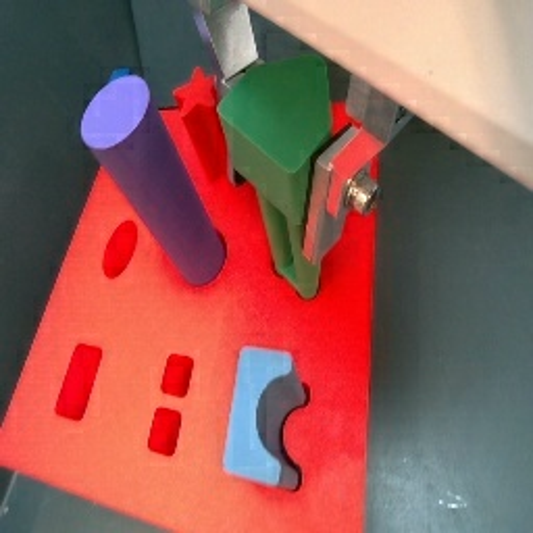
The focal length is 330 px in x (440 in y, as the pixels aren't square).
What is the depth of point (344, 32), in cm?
7.1
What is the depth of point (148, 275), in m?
0.233
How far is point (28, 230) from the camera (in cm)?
26.8
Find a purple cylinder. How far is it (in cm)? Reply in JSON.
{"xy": [121, 125], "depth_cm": 14.0}
